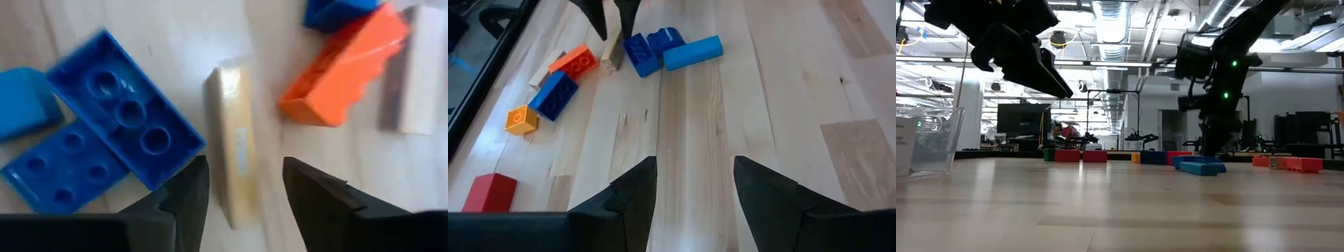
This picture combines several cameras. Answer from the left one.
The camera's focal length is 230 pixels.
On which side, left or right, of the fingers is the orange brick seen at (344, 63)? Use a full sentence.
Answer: From the hand's current position, the orange brick seen at (344, 63) is to the right.
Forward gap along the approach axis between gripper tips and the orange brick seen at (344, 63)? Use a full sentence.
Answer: The approach depth from the fingertips to the orange brick seen at (344, 63) is about 16 mm.
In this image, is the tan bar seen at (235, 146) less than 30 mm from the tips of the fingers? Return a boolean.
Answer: True
